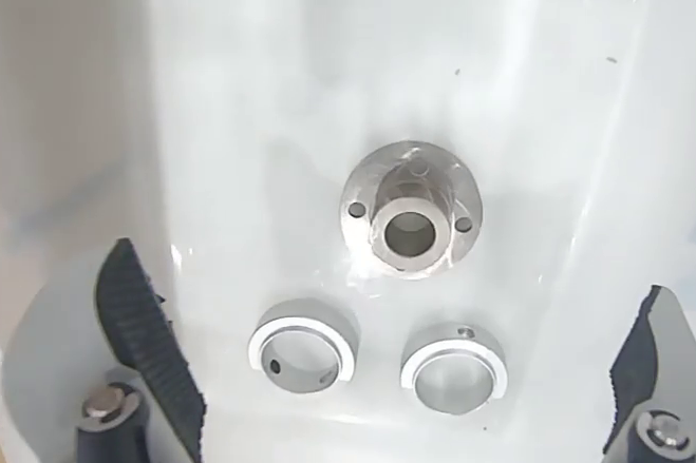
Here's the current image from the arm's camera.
[request] How far does the silver flanged metal bushing seen at <410, 200> lie from the point of view of this shot (millimeters)?
[reply] Around 180 mm.
[request] For the silver flanged metal bushing seen at <410, 200>, is its width over 30 mm?
[reply] Yes.
